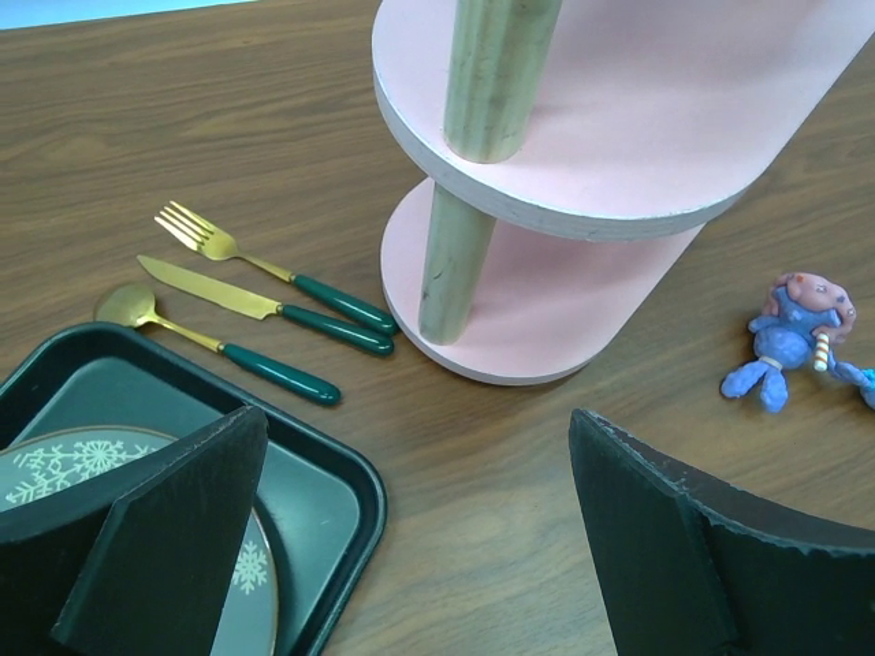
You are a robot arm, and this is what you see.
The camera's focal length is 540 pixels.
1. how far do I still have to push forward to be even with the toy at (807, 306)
164 mm
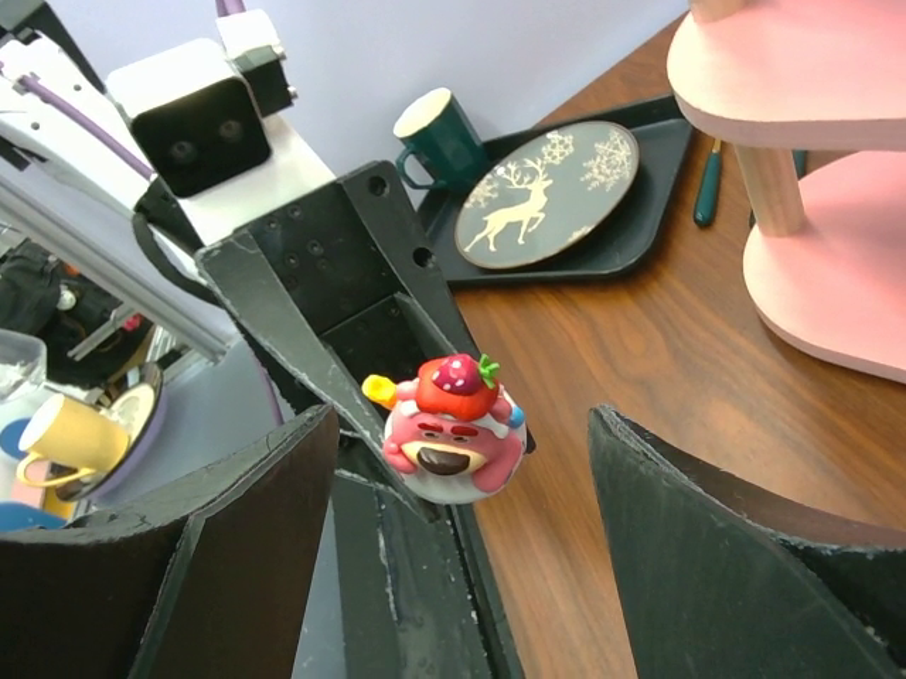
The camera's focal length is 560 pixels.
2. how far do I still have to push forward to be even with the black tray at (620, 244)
315 mm
